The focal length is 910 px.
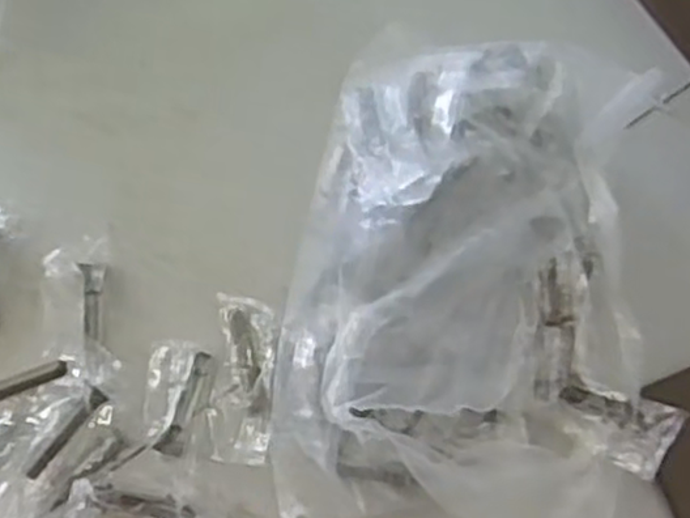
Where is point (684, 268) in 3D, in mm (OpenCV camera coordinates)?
(205, 6, 542)

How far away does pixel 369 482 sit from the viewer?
1.663ft

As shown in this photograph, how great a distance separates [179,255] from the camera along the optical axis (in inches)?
21.86

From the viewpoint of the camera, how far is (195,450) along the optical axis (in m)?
0.523

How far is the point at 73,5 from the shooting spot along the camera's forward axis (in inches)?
23.34

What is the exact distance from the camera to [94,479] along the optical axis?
1.689 ft

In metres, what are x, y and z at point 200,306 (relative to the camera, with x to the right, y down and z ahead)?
(-0.086, 0.028, 0.544)

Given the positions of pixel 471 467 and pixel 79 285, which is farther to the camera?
pixel 79 285

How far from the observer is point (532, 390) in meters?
0.508

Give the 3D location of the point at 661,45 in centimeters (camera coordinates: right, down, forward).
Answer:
(20.5, -13.9, 58.2)

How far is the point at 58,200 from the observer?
0.564 metres

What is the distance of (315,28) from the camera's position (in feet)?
1.963

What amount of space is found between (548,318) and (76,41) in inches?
13.58

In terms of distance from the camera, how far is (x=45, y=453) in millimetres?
519

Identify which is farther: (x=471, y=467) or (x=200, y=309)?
(x=200, y=309)

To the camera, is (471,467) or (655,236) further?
(655,236)

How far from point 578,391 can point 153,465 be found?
0.799ft

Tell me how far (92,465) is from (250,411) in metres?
0.094

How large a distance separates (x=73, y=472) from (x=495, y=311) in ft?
0.835

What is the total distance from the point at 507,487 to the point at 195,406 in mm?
183

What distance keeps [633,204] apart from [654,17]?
0.131 metres
